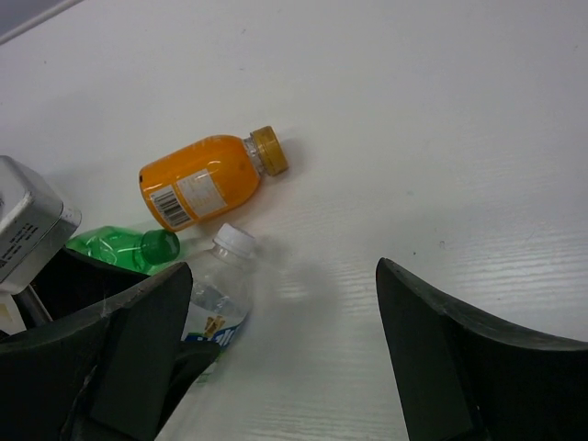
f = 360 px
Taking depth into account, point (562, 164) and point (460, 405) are 0.238 meters apart.
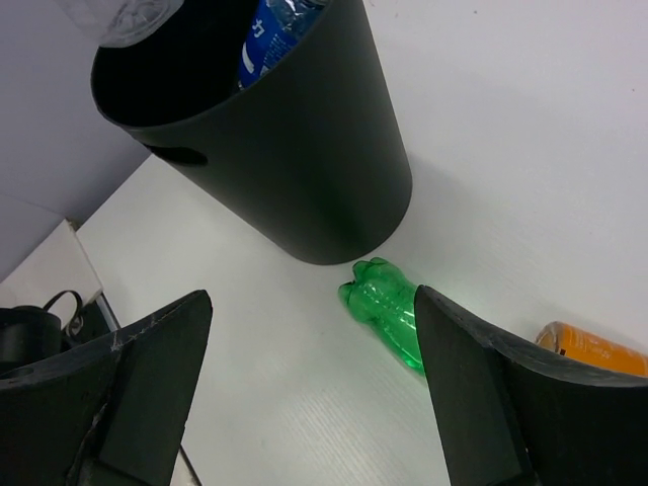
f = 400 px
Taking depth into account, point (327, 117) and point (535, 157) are 0.252 meters apart.
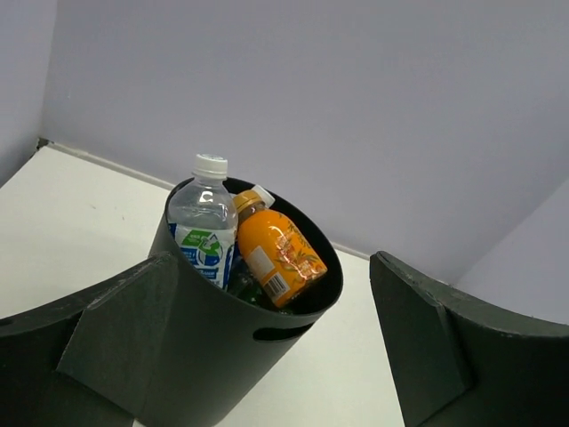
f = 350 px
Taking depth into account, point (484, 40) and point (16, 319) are 0.850 meters apart.
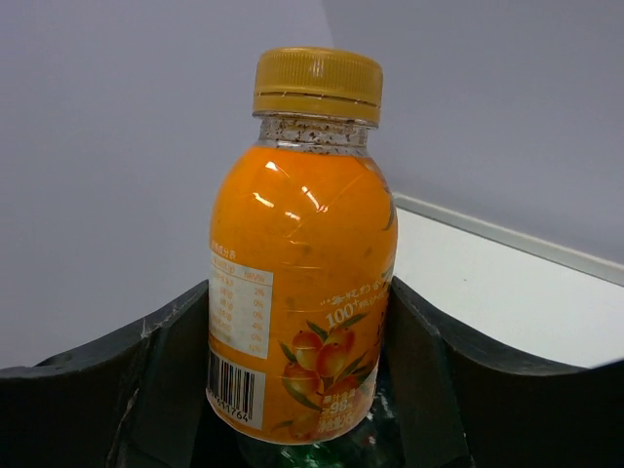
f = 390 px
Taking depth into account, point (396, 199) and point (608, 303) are 0.399 meters apart.
